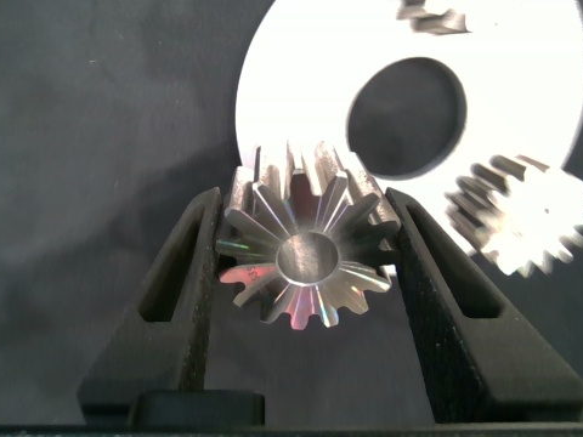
point-to-point distance the smaller gear at column 522, row 205–the white disc at column 328, row 41: 4 in
width (the smaller gear at column 522, row 205): 2 in
the white disc depth (from camera): 6 in
